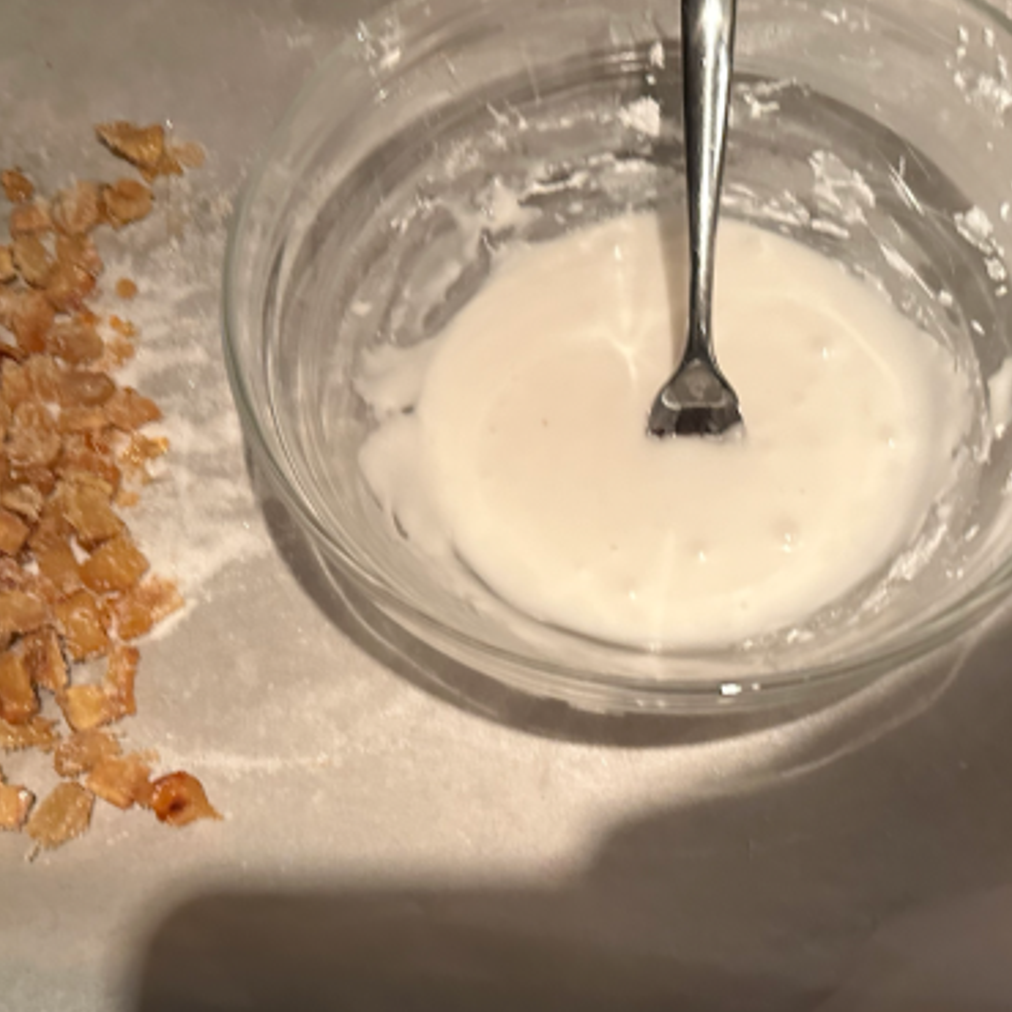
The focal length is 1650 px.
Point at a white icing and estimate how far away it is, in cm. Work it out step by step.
Pixel: (630, 496)
Edge pixels: (362, 452), (953, 436)
Size in pixels = √((953 - 362)² + (452 - 436)²) = 591 px
Actual size ≈ 14.6 cm
Depth = focal length · actual size / size in pixels = 1650 · 14.6 / 591 = 40.8 cm
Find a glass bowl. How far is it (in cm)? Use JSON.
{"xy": [808, 160], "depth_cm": 45.5}
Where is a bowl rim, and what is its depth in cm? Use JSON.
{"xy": [704, 687], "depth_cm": 34.2}
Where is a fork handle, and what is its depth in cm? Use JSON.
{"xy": [707, 86], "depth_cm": 39.9}
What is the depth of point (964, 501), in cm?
40.1
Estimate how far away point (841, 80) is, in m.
0.45
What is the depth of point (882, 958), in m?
0.36
